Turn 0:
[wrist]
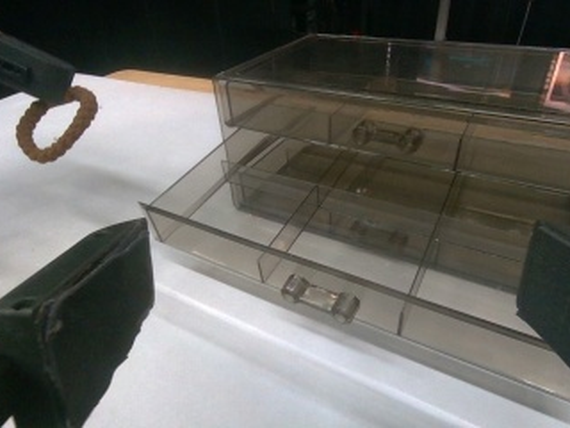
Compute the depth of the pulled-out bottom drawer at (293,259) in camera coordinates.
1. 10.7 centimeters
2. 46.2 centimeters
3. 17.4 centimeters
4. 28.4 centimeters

3

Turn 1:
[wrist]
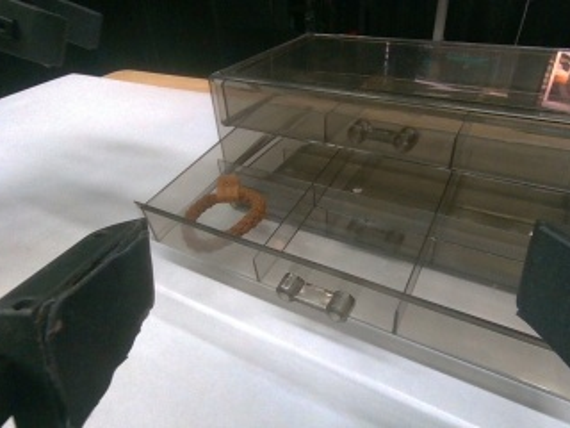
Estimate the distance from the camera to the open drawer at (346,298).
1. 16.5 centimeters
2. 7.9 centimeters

1

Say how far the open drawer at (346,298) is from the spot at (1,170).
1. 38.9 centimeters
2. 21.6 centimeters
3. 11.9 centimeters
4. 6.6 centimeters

1

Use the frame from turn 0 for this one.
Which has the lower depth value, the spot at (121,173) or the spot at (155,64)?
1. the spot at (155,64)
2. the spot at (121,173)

2

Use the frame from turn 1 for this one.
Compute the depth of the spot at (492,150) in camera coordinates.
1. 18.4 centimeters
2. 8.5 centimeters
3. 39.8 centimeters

1

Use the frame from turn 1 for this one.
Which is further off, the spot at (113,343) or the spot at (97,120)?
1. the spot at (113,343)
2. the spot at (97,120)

2

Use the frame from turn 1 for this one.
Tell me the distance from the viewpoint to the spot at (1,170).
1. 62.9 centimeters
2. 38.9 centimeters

2

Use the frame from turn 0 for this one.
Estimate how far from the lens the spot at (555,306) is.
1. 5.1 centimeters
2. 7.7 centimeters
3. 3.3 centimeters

2

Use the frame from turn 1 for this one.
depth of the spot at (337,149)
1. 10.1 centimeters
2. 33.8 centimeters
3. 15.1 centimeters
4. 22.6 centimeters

4

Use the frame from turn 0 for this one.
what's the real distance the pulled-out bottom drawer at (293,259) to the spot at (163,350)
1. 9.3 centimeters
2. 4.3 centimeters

1

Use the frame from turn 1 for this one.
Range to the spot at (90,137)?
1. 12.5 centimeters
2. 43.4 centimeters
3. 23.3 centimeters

2

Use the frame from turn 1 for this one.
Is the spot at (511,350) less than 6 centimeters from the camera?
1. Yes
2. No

2

